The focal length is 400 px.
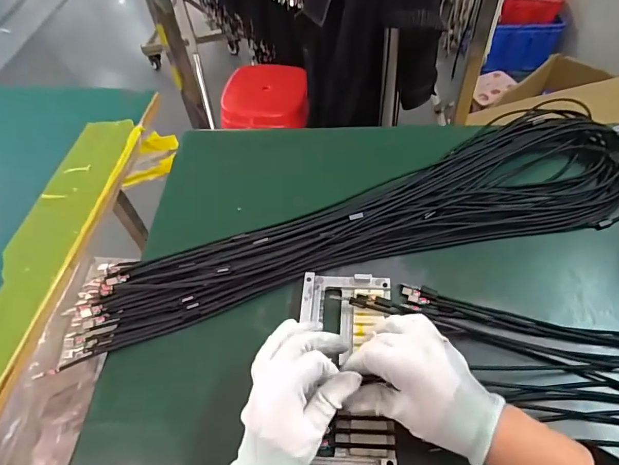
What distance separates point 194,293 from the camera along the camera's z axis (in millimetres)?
473

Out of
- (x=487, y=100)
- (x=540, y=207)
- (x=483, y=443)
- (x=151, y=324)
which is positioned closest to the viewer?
(x=483, y=443)

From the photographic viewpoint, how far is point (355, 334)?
17.03 inches

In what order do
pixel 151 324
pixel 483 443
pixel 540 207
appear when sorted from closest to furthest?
1. pixel 483 443
2. pixel 151 324
3. pixel 540 207

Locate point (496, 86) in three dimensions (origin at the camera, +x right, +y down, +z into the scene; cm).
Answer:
(75.7, -59.0, 159.8)

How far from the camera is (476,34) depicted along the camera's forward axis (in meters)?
0.970

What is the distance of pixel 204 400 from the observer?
406mm

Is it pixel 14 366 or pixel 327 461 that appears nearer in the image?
pixel 327 461

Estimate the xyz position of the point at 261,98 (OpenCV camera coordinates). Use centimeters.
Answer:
(-14.7, -42.1, 129.6)

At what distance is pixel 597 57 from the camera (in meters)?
1.539

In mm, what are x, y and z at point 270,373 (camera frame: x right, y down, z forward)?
(-33, 123, 356)

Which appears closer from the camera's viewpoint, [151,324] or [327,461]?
[327,461]

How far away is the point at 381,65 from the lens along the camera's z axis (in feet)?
2.876

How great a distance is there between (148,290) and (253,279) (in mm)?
119

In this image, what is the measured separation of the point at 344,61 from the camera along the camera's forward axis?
871 mm

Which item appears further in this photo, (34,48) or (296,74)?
(34,48)

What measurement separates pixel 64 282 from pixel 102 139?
0.236 metres

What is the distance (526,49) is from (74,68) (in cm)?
242.8

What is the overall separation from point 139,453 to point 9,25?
8.692ft

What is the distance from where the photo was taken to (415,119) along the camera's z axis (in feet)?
4.860

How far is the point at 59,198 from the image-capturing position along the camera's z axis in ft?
1.867

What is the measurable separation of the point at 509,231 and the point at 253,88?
0.985 m

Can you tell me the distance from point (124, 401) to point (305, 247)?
0.246 m
